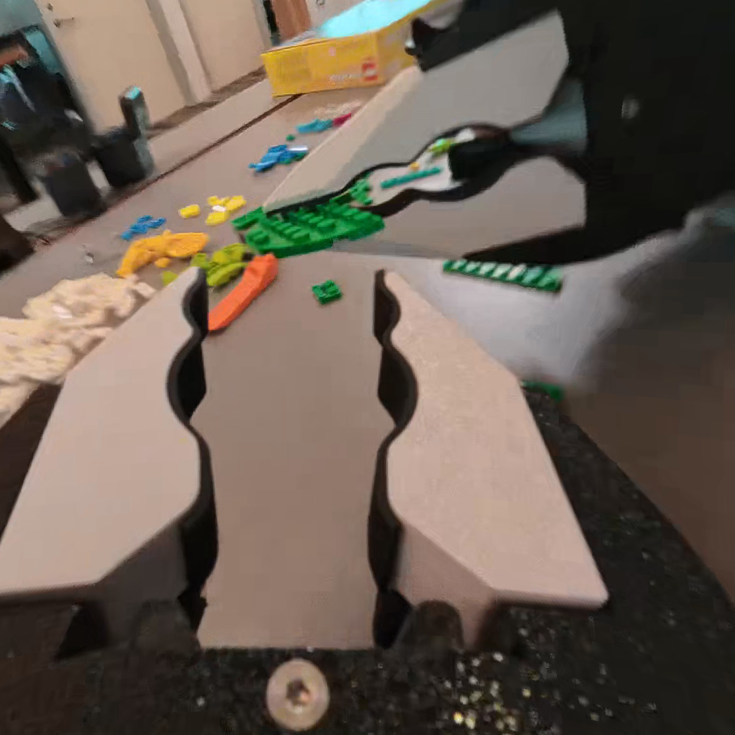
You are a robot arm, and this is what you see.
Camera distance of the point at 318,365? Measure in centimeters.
Approx. 26.4 cm.
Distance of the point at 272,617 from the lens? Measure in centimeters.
Approx. 17.4 cm.
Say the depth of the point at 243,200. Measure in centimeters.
Approx. 44.2 cm.
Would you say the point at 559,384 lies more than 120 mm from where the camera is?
Yes.
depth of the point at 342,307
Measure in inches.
Approx. 11.8 in.
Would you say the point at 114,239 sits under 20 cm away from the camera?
No.
